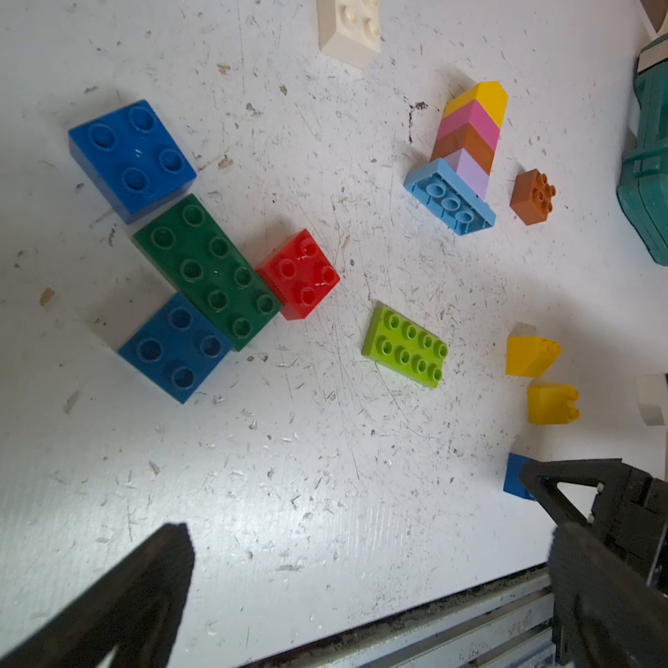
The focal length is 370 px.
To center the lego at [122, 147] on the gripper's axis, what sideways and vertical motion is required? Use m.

left by 0.095 and up by 0.084

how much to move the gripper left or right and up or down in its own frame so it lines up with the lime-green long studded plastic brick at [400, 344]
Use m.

right by 0.019 and down by 0.025

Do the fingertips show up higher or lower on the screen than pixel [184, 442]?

lower

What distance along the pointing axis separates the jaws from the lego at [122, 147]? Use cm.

9.6

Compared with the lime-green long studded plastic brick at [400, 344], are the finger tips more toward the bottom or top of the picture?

bottom

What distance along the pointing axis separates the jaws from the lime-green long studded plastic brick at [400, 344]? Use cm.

14.7

